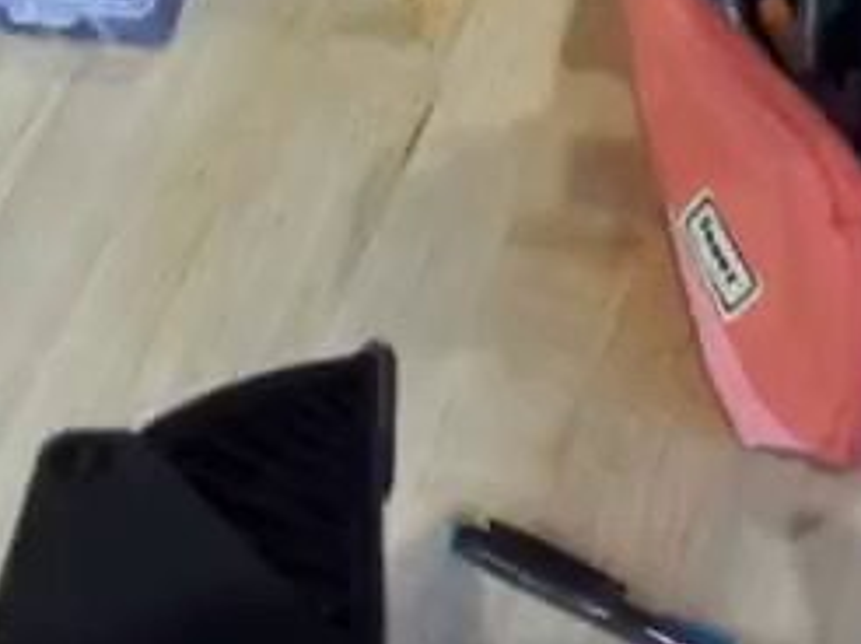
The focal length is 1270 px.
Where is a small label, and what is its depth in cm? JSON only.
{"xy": [729, 278], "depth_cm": 38.7}
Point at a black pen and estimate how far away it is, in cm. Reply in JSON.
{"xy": [540, 568], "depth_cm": 39.0}
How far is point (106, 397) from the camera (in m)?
0.441
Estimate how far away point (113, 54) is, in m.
0.493
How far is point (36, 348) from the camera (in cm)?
45.2
